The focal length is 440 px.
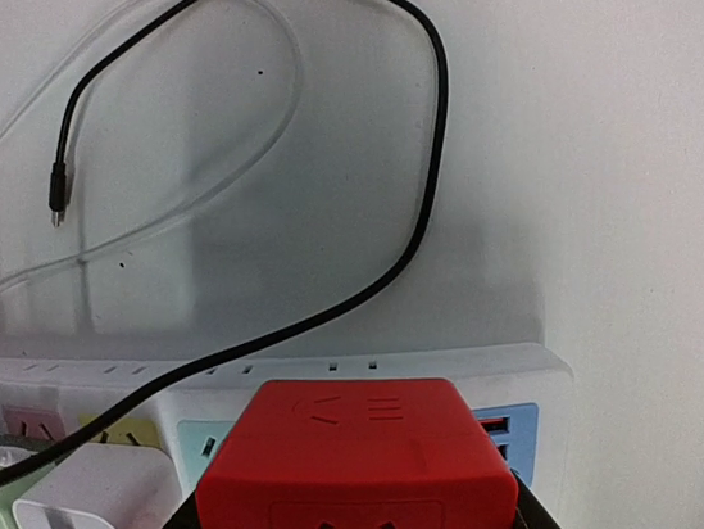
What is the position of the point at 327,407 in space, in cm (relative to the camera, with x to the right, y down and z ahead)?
(-0.6, 3.4, 10.1)

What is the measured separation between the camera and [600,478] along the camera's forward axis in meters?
0.161

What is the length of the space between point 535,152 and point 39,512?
0.685 ft

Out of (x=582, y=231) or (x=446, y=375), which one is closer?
(x=446, y=375)

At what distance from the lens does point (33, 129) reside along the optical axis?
0.516ft

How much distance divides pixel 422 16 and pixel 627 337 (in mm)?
154

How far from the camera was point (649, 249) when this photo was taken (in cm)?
15.6

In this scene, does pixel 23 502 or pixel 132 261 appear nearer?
pixel 23 502

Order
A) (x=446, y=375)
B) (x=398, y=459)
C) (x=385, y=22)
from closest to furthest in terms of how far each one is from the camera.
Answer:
(x=398, y=459)
(x=446, y=375)
(x=385, y=22)

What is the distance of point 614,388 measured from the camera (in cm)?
15.9

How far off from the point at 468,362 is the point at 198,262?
0.342 ft

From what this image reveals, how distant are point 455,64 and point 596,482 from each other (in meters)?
0.188

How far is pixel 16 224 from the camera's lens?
16.0cm

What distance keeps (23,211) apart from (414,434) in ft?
0.610

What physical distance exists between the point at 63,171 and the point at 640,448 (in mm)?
281

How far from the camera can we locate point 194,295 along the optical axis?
16.0 cm

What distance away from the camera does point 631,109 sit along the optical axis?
6.03 inches

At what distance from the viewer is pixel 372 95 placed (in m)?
0.155

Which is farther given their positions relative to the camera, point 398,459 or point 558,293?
point 558,293

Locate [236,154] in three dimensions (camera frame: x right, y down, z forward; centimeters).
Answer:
(-4.3, -4.1, 15.7)

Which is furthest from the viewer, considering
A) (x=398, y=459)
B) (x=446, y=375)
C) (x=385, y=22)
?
(x=385, y=22)

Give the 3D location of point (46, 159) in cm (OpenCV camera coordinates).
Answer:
(-13.3, -4.7, 15.8)

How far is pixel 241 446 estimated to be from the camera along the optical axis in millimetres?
79
